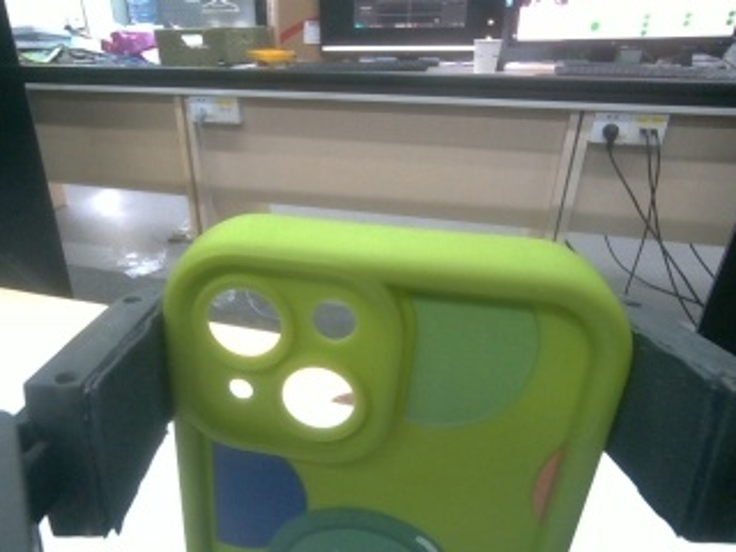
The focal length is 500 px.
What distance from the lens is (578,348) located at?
8.3 cm

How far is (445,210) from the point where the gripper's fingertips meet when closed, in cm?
151.8

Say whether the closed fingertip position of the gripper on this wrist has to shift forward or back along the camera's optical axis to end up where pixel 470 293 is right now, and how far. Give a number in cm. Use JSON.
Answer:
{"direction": "back", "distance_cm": 3.3}

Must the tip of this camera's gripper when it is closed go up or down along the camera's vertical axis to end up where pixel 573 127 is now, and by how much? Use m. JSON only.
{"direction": "up", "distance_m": 0.407}

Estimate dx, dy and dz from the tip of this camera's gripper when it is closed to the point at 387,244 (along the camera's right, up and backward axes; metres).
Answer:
(0.004, 0.012, 0.031)

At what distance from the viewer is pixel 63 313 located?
0.474 metres

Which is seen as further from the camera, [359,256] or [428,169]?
[428,169]

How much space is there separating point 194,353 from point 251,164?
1.629m

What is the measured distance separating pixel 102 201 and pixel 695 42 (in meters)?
2.625

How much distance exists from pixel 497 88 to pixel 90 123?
136.9cm

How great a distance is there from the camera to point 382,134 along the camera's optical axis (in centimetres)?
151.1

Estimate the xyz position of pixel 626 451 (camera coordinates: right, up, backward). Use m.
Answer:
(0.043, -0.030, -0.088)

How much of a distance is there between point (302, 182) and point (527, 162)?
2.269ft

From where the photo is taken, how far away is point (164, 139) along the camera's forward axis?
1627mm

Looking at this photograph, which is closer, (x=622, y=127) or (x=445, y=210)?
(x=622, y=127)

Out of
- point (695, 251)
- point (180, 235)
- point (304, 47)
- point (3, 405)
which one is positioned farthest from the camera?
point (180, 235)

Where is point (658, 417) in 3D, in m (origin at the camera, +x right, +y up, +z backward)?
(0.044, -0.022, -0.080)

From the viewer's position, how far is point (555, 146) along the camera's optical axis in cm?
143.5

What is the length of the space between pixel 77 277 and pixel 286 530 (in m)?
2.039

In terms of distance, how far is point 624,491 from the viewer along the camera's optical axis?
1.023 ft

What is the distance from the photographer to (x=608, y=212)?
1.469 m

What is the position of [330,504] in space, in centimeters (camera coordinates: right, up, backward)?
(-0.7, -4.2, -9.2)

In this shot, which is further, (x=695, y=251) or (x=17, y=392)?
(x=695, y=251)

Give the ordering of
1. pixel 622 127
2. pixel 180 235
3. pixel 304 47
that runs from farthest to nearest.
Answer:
pixel 180 235 > pixel 304 47 > pixel 622 127

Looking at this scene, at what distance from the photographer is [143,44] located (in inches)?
66.79

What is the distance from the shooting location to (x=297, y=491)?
0.301 feet

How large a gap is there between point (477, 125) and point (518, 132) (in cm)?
11.5
